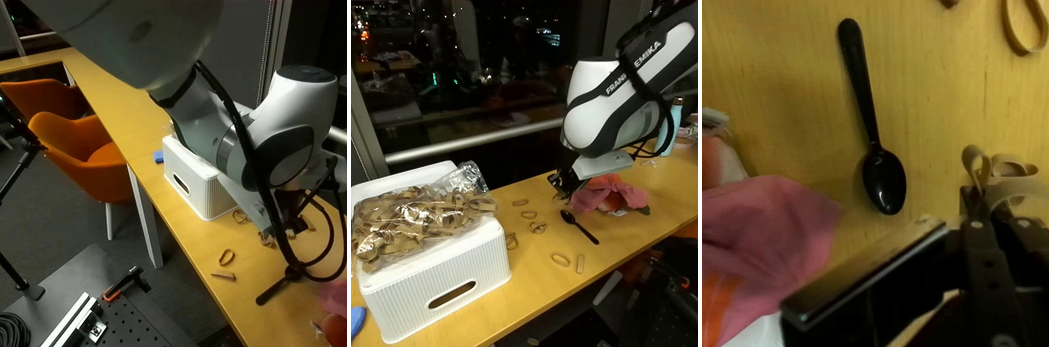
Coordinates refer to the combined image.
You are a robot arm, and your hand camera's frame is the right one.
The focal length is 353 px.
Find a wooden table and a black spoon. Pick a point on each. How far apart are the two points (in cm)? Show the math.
Wooden table: pixel (931, 97), depth ≈ 27.6 cm
Black spoon: pixel (883, 180), depth ≈ 29.1 cm
Offset in the image plane ≈ 7.6 cm
Depth offset = 29.1 - 27.6 = 1.5 cm
Distance = sqrt(offset in the image plane^2 + depth offset^2) = sqrt(7.6^2 + 1.5^2) = 7.7 cm
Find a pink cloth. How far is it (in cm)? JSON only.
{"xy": [762, 217], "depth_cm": 26.4}
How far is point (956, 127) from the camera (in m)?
0.288
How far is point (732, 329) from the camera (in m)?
0.297
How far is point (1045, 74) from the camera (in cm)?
27.3
